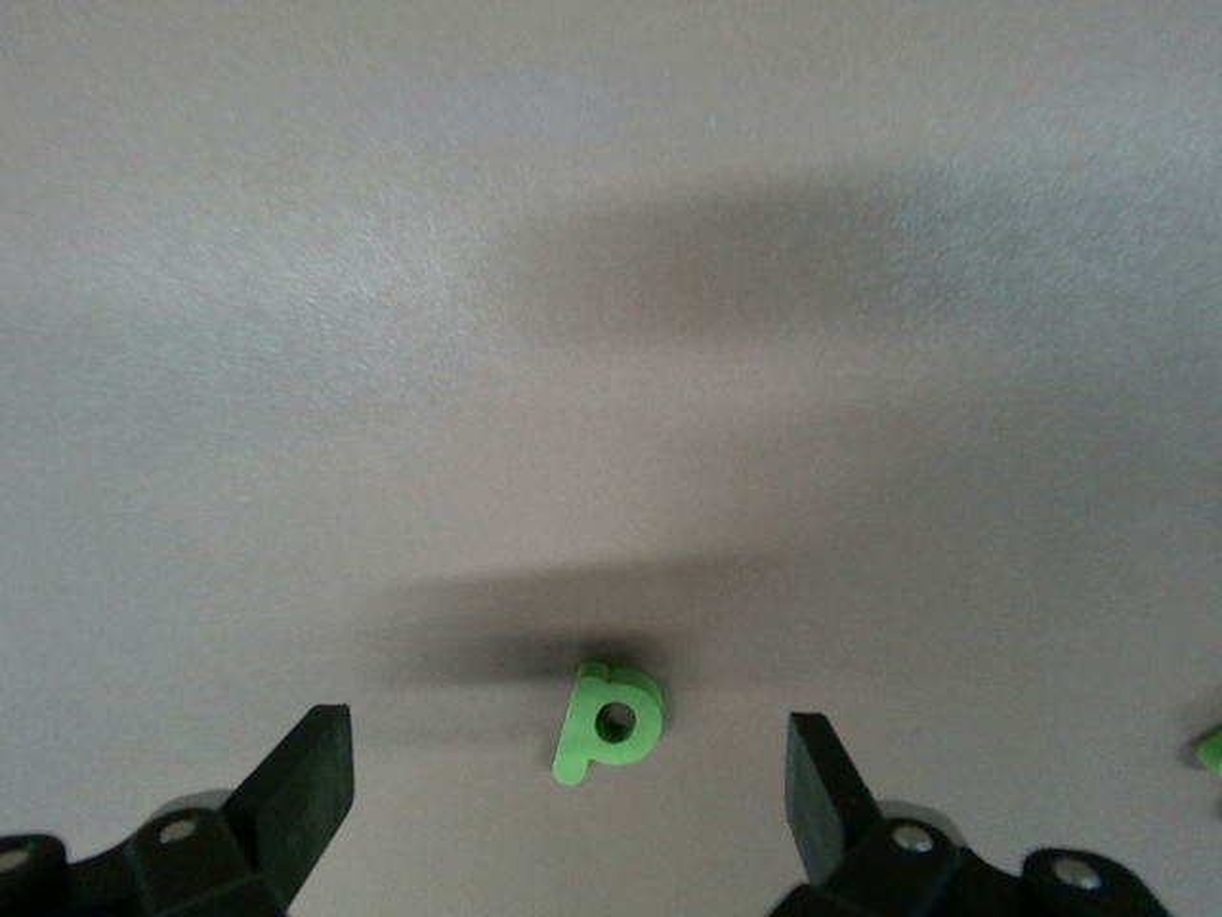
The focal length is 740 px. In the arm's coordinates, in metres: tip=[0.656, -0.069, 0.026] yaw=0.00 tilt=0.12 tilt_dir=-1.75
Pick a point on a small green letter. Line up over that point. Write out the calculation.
Small green letter: pixel (600, 736)
Spot straight below the gripper: (578, 693)
Offset right in the image ≈ 0.006 m
Offset up in the image ≈ -0.013 m
Image right, in the arm's axes = (cos(yaw), sin(yaw)) = (cos(0.00), sin(0.00)) = (1.000, 0.000)
Image up, in the arm's axes = (-sin(yaw), cos(yaw)) = (0.000, 1.000)
Move = offset right × image right + offset up × image up = 0.006 × (1.000, 0.000) + (-0.013) × (0.000, 1.000) = (0.006, -0.013) m
Target = tip + move = (0.656, -0.069) + (0.006, -0.013) = (0.662, -0.082) m
Length of the move = √(0.006² + (-0.013)²) = 0.014 m
Lined up to begin with (within 0.02 m)? 0.014 < 0.02, so yes
